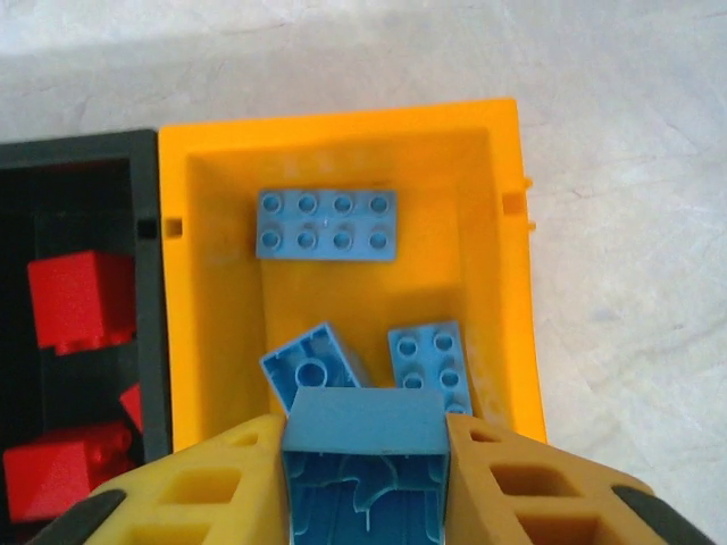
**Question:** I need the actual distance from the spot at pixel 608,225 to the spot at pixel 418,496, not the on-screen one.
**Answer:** 18.4 cm.

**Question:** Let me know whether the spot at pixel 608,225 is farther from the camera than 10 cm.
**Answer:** Yes.

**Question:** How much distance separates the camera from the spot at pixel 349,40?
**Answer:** 22.4 cm.

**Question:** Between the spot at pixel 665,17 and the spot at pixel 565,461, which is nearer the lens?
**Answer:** The spot at pixel 565,461.

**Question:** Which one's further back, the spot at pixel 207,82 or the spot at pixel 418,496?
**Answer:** The spot at pixel 207,82.

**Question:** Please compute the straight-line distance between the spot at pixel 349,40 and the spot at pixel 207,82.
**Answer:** 7.6 cm.

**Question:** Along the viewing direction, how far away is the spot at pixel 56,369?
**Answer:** 23.1 cm.

